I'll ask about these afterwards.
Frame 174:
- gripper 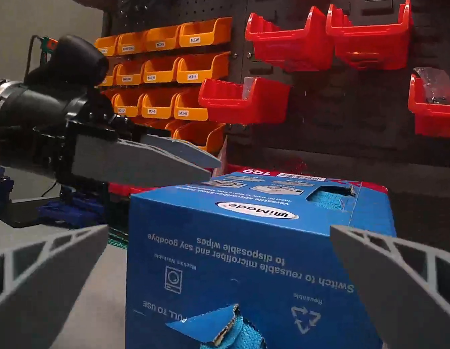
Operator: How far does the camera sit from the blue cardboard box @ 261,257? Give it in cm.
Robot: 20.2 cm
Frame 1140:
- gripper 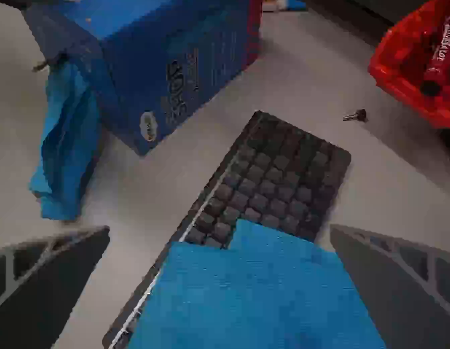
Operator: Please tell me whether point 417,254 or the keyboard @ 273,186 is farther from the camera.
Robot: the keyboard @ 273,186
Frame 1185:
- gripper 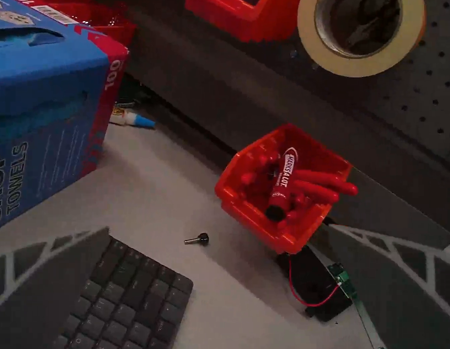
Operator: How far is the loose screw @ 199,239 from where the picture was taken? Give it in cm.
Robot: 42.5 cm
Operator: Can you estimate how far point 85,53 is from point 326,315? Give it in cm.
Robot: 40.6 cm
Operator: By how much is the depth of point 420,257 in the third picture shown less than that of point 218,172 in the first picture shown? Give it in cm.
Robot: 48.5 cm
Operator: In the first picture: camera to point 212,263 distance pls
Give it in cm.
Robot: 21.6 cm
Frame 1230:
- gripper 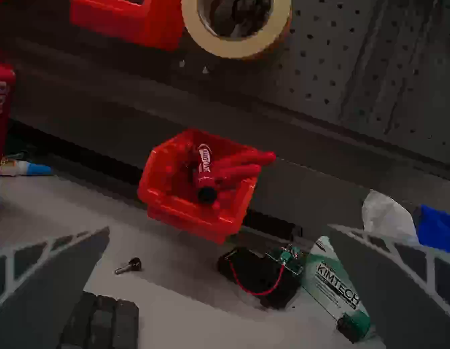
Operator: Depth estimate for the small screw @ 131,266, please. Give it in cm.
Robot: 37.8 cm
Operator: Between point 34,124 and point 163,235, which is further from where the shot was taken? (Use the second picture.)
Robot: point 34,124
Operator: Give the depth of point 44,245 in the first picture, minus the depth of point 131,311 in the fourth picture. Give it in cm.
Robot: -21.1 cm
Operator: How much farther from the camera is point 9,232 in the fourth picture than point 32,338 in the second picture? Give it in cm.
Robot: 29.0 cm
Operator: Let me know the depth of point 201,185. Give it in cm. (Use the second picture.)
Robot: 38.3 cm
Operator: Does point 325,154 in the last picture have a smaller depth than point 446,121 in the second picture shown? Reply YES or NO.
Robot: NO
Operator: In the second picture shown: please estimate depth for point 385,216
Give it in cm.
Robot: 36.5 cm
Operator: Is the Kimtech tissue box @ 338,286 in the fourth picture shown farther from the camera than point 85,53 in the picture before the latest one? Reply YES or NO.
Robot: YES
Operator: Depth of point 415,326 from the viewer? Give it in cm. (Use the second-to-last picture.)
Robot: 7.1 cm
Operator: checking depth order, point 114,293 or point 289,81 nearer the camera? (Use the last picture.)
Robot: point 114,293
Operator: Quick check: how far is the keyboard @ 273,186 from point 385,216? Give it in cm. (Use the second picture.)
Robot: 13.3 cm
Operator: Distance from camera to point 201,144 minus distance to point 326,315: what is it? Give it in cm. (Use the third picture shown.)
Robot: 22.3 cm
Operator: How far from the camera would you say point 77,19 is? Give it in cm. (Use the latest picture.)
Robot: 31.9 cm
